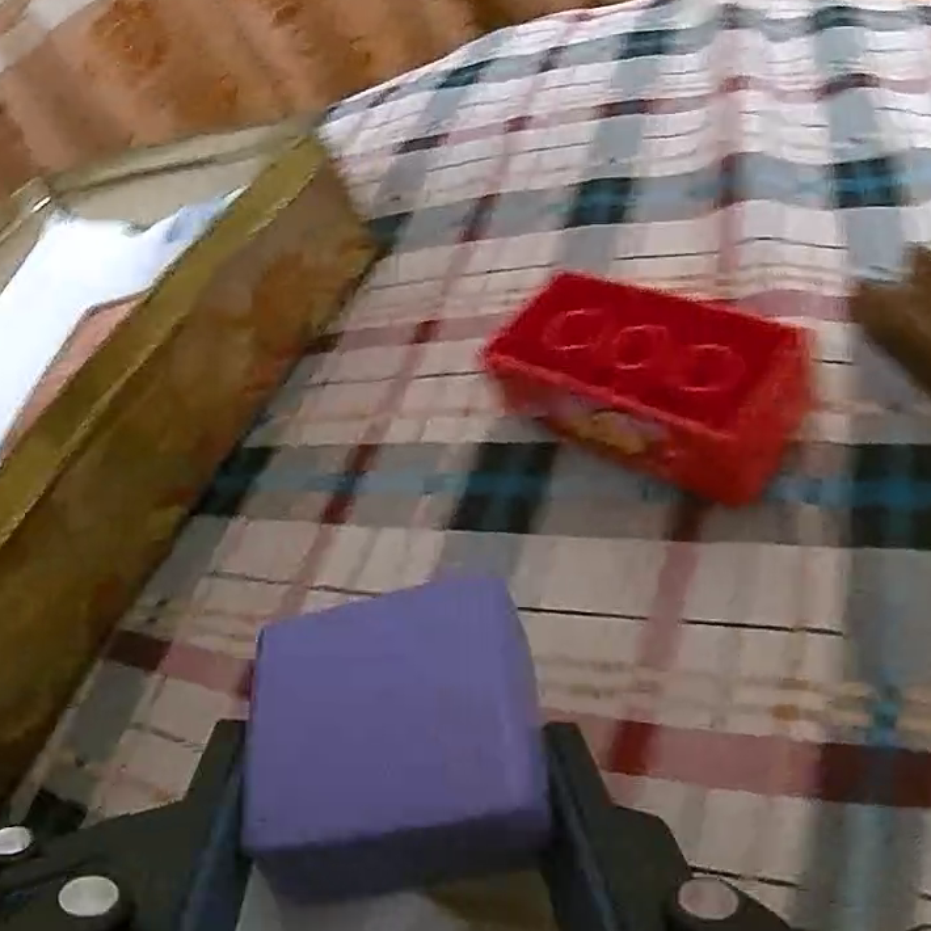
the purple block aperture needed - 39 millimeters
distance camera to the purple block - 97 millimeters
